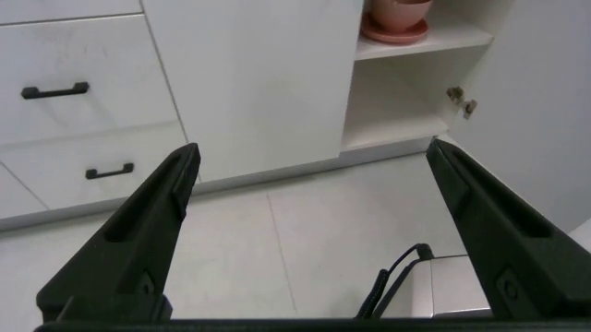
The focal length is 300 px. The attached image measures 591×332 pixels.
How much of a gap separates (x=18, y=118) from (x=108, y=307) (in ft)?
2.265

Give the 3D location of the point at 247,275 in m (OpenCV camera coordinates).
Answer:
(-0.119, 0.249, 0.723)

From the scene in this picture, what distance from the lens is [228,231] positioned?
79.3 centimetres

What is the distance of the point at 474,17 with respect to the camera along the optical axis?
74.5 cm

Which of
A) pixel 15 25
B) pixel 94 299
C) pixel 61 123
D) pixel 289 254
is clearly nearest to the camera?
pixel 94 299

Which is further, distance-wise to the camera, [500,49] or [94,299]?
[500,49]

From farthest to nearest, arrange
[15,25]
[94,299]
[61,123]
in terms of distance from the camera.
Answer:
1. [61,123]
2. [15,25]
3. [94,299]

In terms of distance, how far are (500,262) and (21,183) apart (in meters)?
0.870

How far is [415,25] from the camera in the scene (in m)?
0.710

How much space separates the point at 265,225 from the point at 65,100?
0.516 m

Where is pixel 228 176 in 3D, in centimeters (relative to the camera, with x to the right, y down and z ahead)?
(-17.4, 1.0, 77.1)

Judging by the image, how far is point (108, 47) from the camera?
0.494 meters

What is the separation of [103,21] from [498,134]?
899 millimetres

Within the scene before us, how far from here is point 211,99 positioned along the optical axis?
0.607 metres

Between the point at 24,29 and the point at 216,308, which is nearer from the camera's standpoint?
the point at 24,29

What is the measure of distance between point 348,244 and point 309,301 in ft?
0.577

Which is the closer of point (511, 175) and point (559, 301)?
point (559, 301)

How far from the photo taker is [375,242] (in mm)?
787

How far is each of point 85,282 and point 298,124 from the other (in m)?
0.669

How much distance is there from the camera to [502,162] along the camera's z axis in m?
0.787

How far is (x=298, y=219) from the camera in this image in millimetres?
822

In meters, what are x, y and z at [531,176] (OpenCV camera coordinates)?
(0.583, 0.009, 0.731)

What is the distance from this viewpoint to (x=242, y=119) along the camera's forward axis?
0.662 metres
